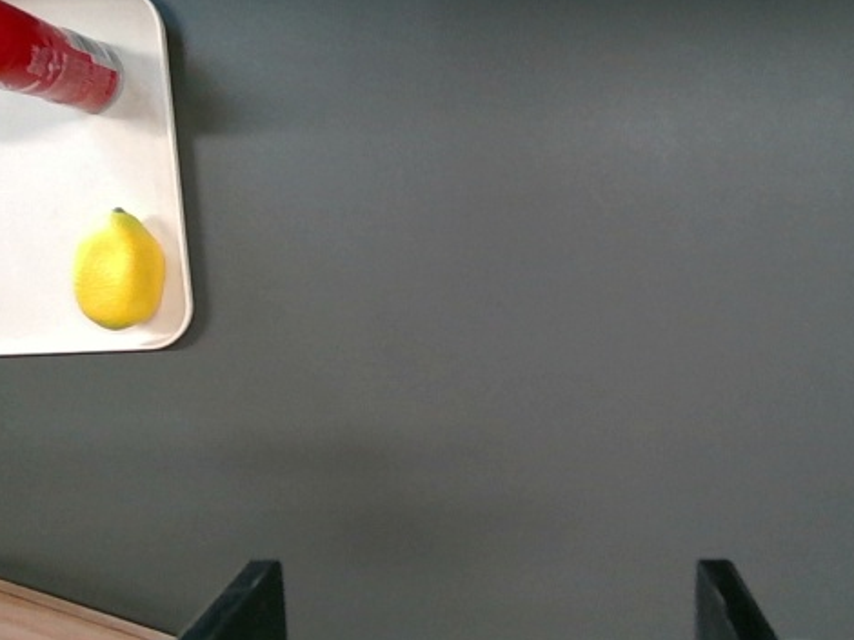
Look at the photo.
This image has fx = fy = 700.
How much is the width of the lemon @ [120, 266]? Roughly is fine.
Looks like 7 centimetres.
